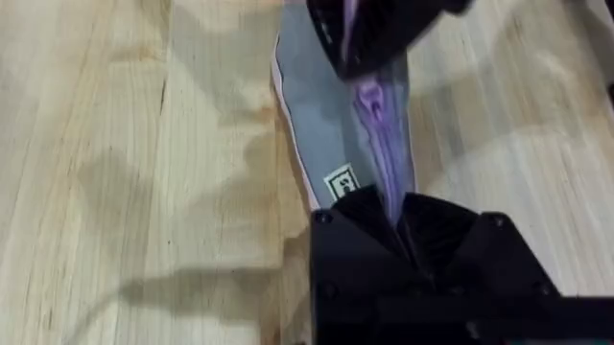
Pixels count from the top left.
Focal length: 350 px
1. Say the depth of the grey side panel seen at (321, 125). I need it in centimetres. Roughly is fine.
22 centimetres
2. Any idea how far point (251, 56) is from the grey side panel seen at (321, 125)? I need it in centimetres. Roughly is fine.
13 centimetres
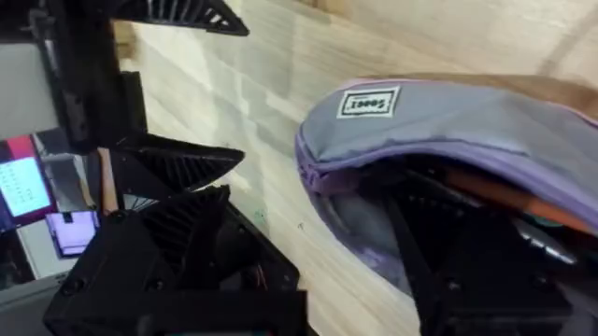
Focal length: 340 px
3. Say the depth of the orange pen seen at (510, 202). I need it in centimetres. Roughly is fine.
18 centimetres
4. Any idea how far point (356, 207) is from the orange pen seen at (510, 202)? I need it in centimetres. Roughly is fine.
8 centimetres
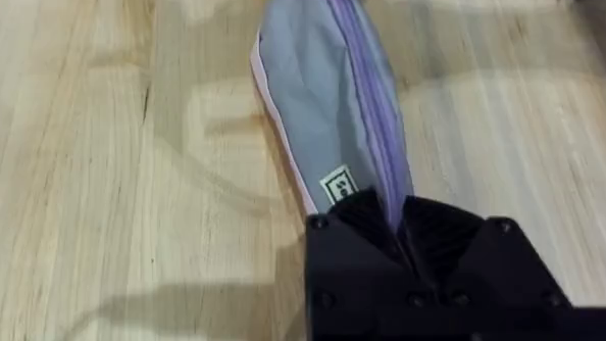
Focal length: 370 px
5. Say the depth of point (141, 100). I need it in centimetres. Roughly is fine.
29 centimetres
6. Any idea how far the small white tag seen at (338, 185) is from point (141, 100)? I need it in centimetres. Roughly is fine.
17 centimetres
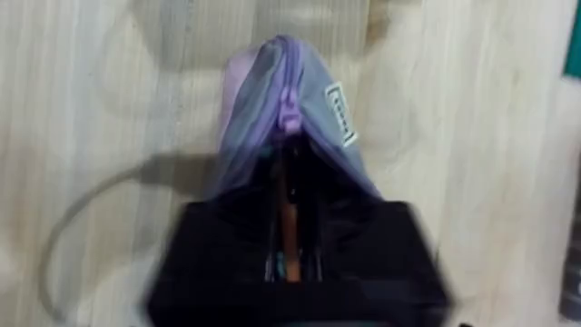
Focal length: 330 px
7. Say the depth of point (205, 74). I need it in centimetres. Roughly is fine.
25 centimetres
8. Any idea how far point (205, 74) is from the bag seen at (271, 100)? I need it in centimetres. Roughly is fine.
9 centimetres
